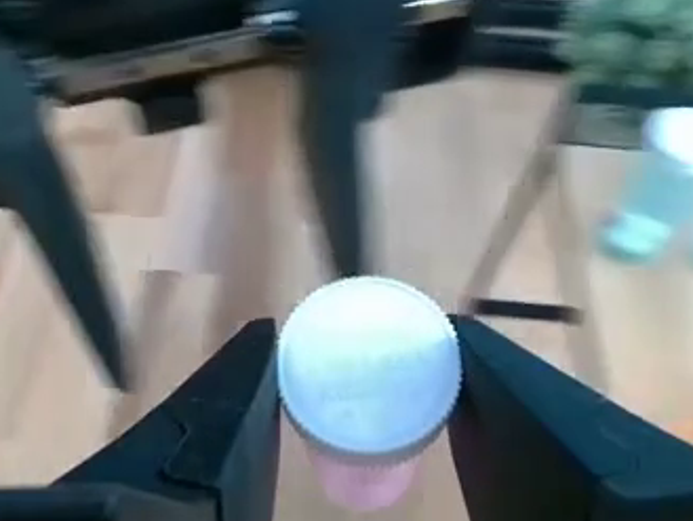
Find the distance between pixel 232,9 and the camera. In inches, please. 6.6
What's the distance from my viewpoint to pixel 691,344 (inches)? 10.1
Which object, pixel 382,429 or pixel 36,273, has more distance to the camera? pixel 36,273
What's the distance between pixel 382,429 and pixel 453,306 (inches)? 13.5
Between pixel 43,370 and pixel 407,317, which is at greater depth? pixel 43,370
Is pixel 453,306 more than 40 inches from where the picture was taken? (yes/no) no
